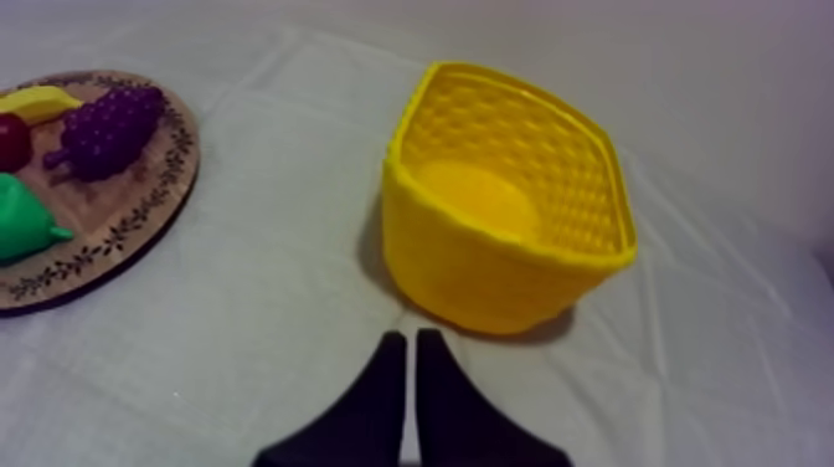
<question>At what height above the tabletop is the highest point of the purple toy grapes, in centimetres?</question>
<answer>It reaches 5.0 cm.</answer>
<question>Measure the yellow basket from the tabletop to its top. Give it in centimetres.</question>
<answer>Its top is 10.8 cm up.</answer>
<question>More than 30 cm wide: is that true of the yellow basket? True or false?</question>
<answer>False.</answer>
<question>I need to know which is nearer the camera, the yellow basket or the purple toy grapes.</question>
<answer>That would be the purple toy grapes.</answer>
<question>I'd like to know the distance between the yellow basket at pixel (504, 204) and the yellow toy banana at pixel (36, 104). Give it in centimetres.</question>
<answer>47.0 cm</answer>
